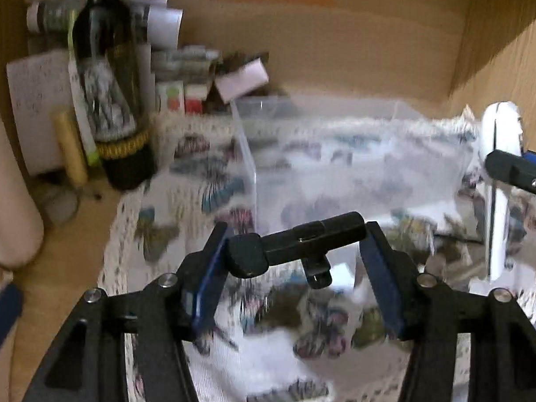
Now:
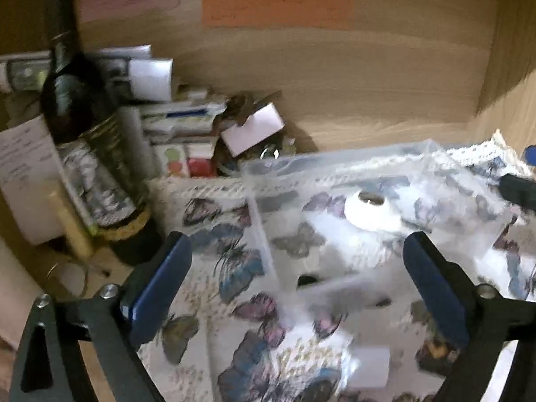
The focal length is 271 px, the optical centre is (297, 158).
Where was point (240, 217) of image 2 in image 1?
[225, 154]
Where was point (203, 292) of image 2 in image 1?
[187, 206]
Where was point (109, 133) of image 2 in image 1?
[127, 55]
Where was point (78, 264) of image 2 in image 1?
[71, 190]
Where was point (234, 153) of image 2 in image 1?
[224, 99]
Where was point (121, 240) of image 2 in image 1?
[119, 158]
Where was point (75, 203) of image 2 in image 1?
[80, 128]
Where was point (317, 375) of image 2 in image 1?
[287, 280]
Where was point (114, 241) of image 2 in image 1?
[112, 158]
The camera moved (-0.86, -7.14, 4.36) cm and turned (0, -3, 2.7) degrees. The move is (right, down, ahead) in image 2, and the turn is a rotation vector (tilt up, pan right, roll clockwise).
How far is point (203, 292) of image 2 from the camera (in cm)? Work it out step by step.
Same point in image 1: (187, 206)
Lens distortion: too large to triangulate
Depth ≈ 22.2 cm
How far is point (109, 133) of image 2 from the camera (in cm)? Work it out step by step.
Same point in image 1: (127, 55)
Lens distortion: too large to triangulate
Depth ≈ 17.7 cm
